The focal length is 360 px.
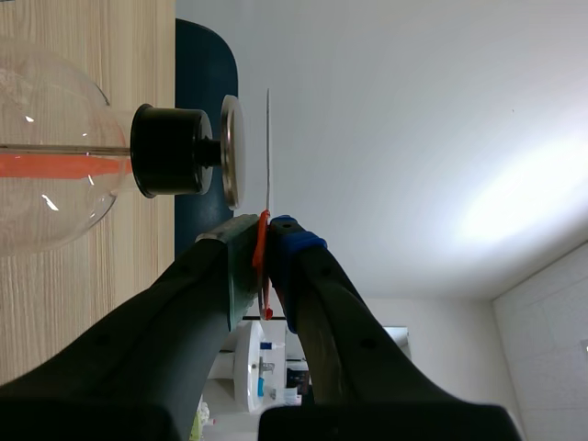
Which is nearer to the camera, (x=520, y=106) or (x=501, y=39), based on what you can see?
(x=501, y=39)

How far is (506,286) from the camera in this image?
88.77 inches

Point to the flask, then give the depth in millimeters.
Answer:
(45, 201), 133 millimeters

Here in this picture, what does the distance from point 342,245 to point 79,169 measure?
1758mm

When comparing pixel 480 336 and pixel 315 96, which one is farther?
pixel 480 336

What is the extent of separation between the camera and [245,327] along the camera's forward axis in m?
2.15

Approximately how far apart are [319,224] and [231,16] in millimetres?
1001

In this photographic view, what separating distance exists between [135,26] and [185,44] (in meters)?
0.21

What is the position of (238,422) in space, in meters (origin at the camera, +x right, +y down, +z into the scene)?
(-0.354, 1.182, 2.062)

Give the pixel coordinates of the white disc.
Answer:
[268,147]

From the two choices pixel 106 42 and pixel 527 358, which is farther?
pixel 527 358

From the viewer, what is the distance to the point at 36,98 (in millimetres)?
126

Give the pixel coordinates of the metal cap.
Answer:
(232, 152)

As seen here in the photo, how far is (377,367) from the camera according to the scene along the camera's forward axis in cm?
6.1

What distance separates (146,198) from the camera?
437mm

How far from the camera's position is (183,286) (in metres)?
0.08

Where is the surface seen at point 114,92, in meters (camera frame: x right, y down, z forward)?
(-0.181, -0.123, 0.348)

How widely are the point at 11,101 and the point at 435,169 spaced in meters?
1.36

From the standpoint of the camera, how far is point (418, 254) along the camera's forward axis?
191.8cm

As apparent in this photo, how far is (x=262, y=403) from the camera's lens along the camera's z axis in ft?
7.25
